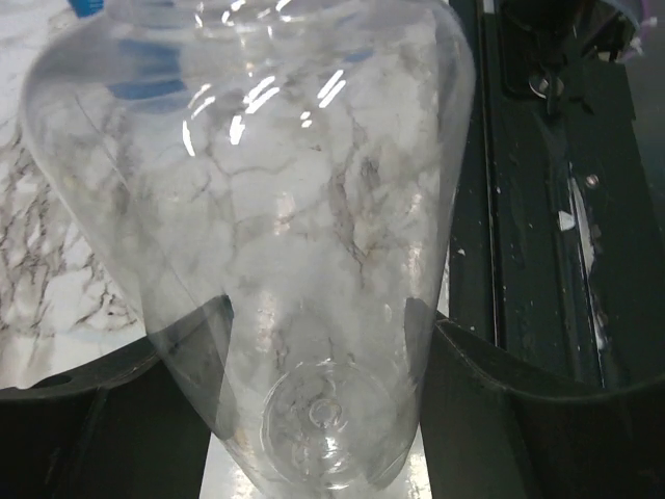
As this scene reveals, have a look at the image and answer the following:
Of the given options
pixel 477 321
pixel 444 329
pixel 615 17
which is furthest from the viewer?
pixel 615 17

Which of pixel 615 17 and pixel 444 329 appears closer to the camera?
pixel 444 329

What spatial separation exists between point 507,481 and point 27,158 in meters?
0.38

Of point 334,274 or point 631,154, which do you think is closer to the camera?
point 334,274

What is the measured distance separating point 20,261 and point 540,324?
36.4cm

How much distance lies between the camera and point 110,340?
26.2cm

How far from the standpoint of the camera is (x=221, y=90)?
35.1 cm

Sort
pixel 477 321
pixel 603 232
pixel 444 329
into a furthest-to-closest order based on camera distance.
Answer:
pixel 603 232 > pixel 477 321 > pixel 444 329

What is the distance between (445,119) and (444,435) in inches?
12.26

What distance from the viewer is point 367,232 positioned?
0.30 meters

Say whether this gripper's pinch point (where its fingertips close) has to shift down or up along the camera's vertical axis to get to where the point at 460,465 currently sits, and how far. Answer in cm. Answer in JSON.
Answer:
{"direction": "down", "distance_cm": 2.5}

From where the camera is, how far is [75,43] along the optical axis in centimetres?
35.1

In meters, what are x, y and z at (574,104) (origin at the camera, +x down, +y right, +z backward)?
(-0.132, 0.210, -0.353)

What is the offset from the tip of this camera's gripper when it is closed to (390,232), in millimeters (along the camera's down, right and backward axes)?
(-35, 47, -154)

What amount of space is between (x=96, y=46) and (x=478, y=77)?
1.117 feet

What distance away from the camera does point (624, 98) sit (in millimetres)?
357

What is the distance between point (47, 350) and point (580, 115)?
1.461 ft

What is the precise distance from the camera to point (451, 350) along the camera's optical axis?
9.3 centimetres

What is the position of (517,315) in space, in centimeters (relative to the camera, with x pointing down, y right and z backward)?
(4.2, 12.7, -28.2)

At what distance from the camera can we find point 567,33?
382 millimetres

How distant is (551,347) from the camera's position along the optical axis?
272 millimetres

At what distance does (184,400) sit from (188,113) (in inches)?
11.69

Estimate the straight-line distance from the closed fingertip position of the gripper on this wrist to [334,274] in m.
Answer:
0.14

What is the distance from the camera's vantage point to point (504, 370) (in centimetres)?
8.0

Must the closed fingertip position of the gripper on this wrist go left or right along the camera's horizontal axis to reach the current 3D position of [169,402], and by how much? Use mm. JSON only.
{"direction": "left", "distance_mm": 32}

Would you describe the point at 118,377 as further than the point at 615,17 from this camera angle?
No

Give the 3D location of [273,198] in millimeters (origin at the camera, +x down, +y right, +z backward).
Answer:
(-42, -46, -305)
